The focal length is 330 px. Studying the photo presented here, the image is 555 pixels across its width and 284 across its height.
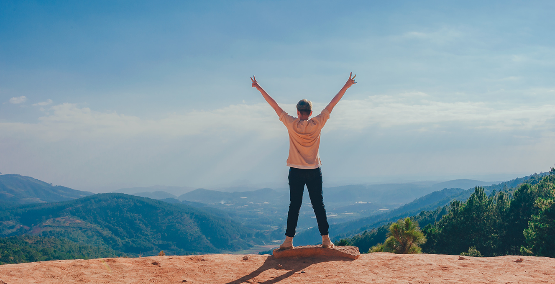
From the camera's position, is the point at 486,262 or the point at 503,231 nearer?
the point at 486,262

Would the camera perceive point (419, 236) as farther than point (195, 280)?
Yes

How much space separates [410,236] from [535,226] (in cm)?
1131

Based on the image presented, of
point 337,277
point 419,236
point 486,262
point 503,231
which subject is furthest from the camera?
point 503,231

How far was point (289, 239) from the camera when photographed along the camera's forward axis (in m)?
7.08

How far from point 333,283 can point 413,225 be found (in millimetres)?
14431

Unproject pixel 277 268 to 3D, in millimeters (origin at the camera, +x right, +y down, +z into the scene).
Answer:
(-7, 2476, 6398)

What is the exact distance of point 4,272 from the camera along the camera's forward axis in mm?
5838

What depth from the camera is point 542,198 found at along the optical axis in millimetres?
26001

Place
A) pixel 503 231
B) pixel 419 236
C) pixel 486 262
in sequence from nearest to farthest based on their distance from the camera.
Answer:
pixel 486 262, pixel 419 236, pixel 503 231

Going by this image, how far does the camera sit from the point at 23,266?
6255 mm

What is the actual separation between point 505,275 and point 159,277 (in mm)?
6255

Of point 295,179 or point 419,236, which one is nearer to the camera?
point 295,179

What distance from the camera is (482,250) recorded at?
3164 cm

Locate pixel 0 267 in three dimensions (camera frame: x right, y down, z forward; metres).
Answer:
(-5.22, 2.38, 6.18)

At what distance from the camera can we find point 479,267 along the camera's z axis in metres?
6.49

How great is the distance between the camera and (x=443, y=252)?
32.9m

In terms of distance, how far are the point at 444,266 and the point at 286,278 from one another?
10.6 ft

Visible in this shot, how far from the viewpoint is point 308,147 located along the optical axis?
21.2 feet

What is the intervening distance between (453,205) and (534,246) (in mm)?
16882

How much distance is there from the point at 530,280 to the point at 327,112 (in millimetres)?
4572

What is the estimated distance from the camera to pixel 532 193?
33.3 metres

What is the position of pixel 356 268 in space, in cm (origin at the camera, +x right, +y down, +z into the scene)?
(153, 246, 634)
